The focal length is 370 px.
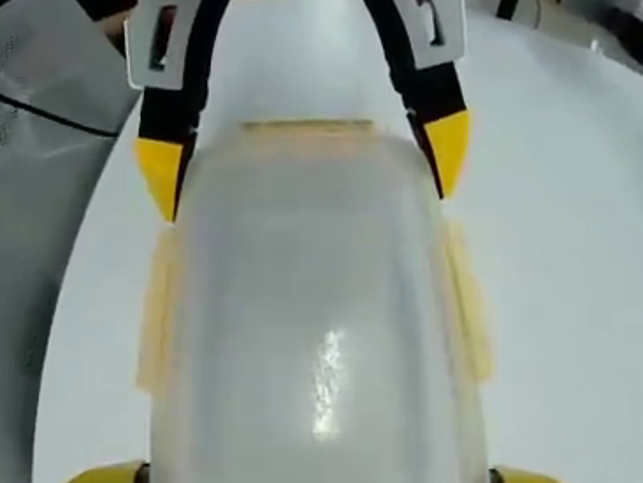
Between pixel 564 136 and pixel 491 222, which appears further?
pixel 564 136

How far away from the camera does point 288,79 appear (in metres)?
0.321

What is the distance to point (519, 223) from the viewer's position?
0.770 ft

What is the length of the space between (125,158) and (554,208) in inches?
13.23

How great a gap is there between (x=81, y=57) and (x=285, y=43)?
0.694ft

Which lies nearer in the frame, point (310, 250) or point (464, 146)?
point (464, 146)

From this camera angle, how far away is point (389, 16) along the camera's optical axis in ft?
0.394

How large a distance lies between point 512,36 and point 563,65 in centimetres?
8.7

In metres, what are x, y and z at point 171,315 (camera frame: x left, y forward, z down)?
(0.079, 0.181, 0.037)

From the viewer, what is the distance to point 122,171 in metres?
0.259

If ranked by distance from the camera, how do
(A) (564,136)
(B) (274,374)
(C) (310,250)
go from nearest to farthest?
(B) (274,374) → (C) (310,250) → (A) (564,136)

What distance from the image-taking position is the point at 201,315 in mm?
183

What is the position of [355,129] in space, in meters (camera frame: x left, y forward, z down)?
(-0.022, 0.236, -0.074)

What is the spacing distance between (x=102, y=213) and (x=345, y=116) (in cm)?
19.8

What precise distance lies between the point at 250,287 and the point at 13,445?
0.192 metres

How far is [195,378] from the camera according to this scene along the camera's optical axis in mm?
164

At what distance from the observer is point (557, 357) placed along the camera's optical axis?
0.181m

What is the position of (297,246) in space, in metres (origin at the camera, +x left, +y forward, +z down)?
(0.013, 0.205, 0.003)

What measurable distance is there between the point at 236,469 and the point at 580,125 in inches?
17.23

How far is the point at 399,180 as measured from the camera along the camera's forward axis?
221 mm

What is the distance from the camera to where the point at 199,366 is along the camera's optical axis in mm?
168

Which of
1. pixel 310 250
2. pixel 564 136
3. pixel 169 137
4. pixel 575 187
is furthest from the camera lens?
pixel 564 136
